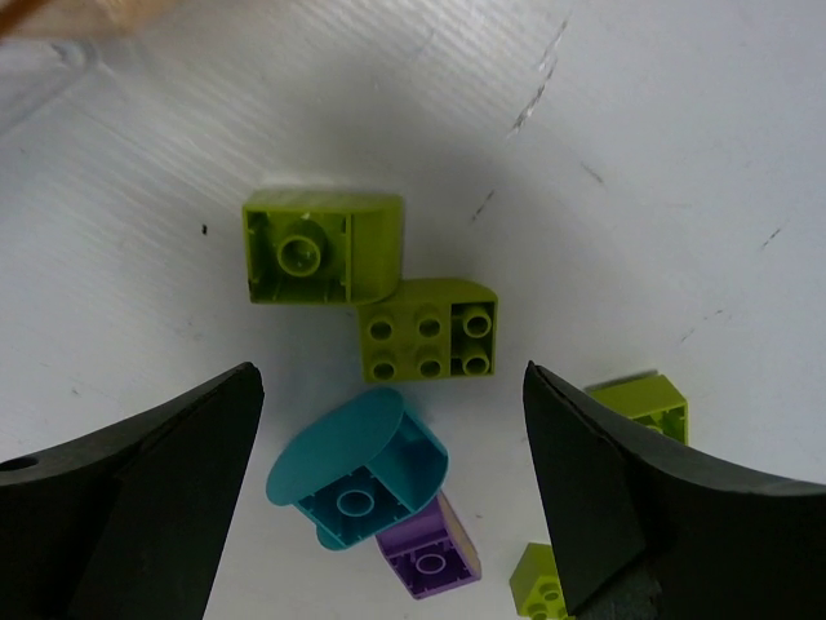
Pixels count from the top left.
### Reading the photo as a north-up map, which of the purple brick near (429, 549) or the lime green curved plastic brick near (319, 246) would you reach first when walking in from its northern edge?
the lime green curved plastic brick

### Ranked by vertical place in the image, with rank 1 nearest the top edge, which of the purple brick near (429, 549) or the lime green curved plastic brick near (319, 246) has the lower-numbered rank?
the lime green curved plastic brick

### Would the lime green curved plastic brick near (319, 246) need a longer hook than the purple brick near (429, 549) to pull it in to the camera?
no

